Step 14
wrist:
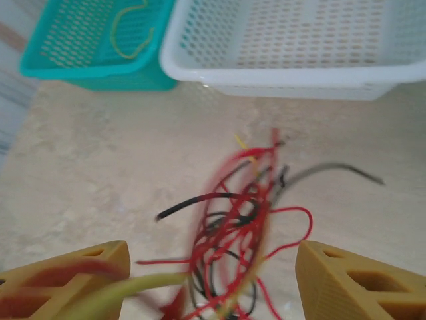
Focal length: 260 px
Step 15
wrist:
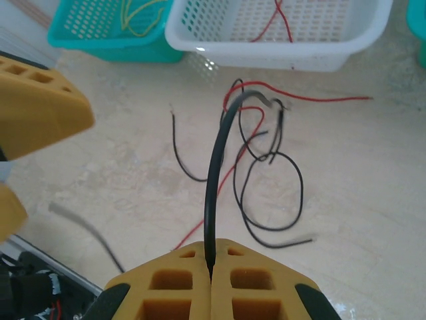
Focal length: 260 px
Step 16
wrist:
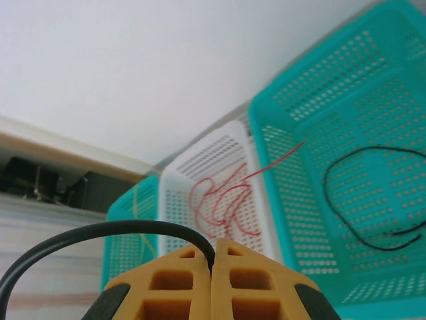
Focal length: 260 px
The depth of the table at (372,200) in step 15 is 30.8 cm.
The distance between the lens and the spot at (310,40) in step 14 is 33.7 cm.
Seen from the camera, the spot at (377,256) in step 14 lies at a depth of 24.8 cm.
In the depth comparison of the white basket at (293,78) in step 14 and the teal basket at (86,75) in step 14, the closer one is the white basket.
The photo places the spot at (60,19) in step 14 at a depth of 44.6 cm.
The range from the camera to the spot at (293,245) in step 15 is 32.9 cm.
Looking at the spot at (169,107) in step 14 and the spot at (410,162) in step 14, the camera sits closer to the spot at (410,162) in step 14.
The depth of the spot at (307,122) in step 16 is 49.2 cm.
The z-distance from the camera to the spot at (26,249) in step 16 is 75.3 cm.
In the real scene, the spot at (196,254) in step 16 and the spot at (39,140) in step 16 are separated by 70.9 cm, point to point.
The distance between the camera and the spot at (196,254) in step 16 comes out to 8.0 cm.
